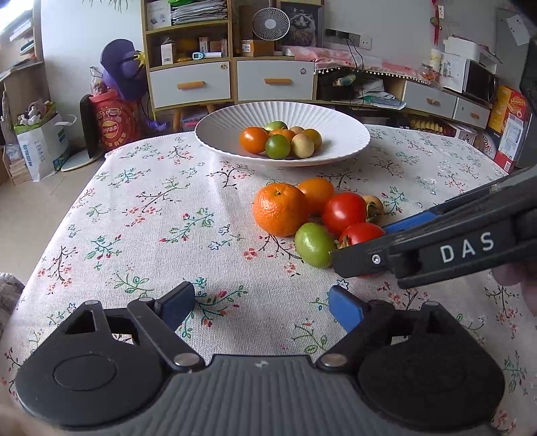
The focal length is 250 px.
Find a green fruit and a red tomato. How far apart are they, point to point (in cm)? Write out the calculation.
Green fruit: pixel (314, 242), depth ≈ 16.2 cm
Red tomato: pixel (345, 209), depth ≈ 17.8 cm
Difference in the image plane ≈ 3.6 cm
Depth difference = 17.8 - 16.2 = 1.6 cm
Distance = √(difference in the image plane² + depth difference²) = √(3.6² + 1.6²) = 3.9 cm
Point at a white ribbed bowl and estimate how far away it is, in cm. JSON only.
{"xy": [345, 137], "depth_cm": 28.0}
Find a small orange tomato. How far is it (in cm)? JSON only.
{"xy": [252, 140], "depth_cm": 26.1}
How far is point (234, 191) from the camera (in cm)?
24.1
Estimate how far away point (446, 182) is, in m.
0.27
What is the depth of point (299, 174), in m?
0.26
